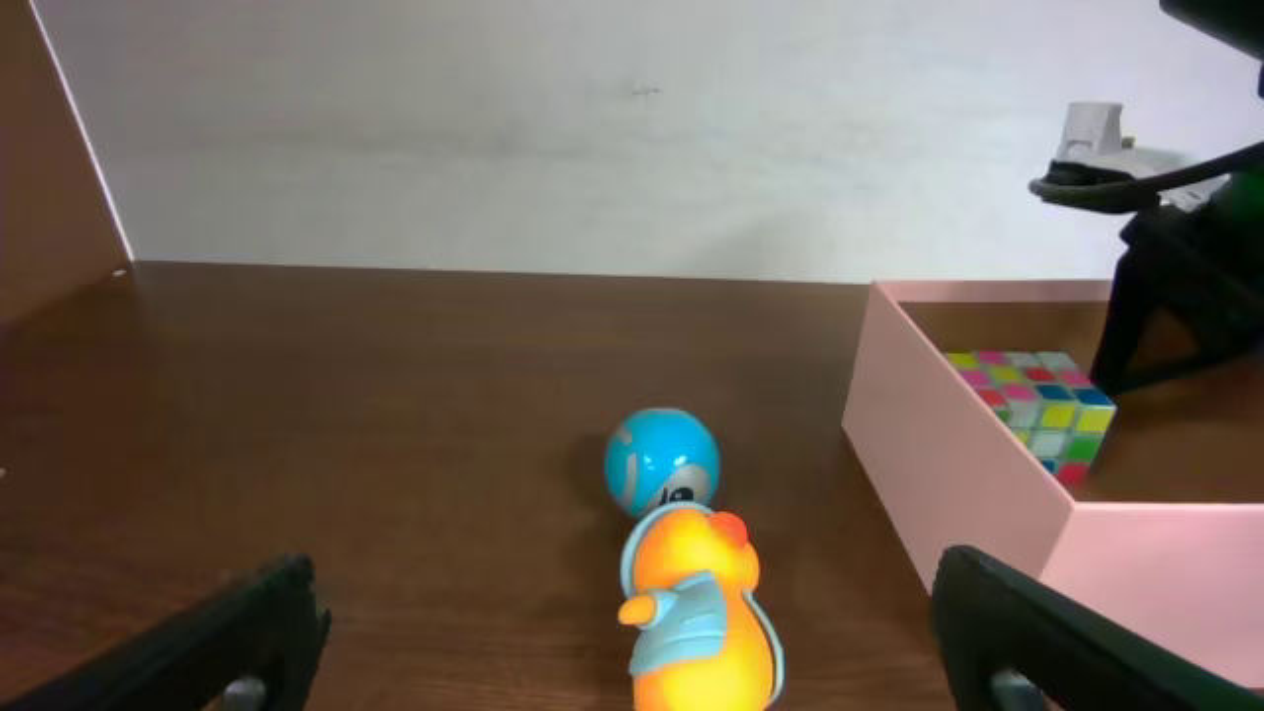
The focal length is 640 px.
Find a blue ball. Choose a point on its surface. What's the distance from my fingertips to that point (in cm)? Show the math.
Where the fingertips would meet: at (627, 583), depth ≈ 9.5 cm
Blue ball: at (660, 451), depth ≈ 31.4 cm
Ahead = object depth − fingertip depth = 31.4 − 9.5 = 21.9 cm
Right of the fingertips ≈ 1.4 cm
Down from the fingertips ≈ 1.2 cm
Distance = √(ahead² + right² + down²) = √(21.9² + 1.4² + 1.2²) = 22.0 cm
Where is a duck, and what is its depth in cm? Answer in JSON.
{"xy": [708, 658], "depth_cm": 22.2}
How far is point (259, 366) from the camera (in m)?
0.481
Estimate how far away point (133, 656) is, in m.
0.063
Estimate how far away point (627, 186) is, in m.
0.594
